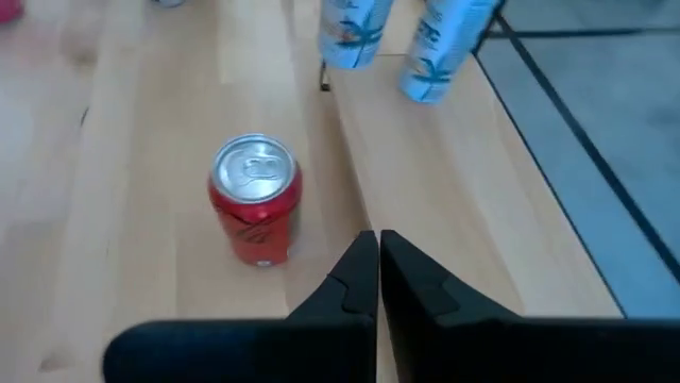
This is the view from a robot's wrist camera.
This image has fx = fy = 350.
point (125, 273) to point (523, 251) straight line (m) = 0.36
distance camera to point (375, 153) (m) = 0.35
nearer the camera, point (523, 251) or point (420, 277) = point (420, 277)
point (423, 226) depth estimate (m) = 0.31
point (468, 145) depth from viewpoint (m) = 0.37
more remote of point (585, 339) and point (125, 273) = point (125, 273)
